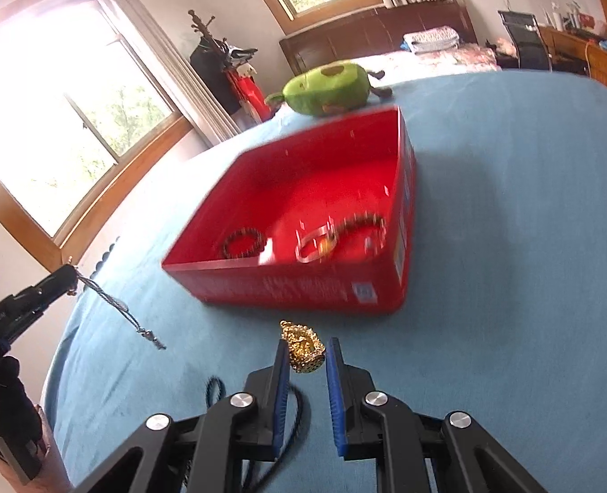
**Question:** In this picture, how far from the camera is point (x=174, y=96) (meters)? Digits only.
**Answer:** 1.684

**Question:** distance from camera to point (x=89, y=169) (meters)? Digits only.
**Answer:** 1.262

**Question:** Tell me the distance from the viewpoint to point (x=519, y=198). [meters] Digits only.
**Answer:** 0.200

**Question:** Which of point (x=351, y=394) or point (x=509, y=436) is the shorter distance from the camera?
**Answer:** point (x=351, y=394)

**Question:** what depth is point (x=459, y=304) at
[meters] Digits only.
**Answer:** 0.172

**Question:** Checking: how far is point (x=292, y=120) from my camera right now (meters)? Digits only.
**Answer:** 0.612

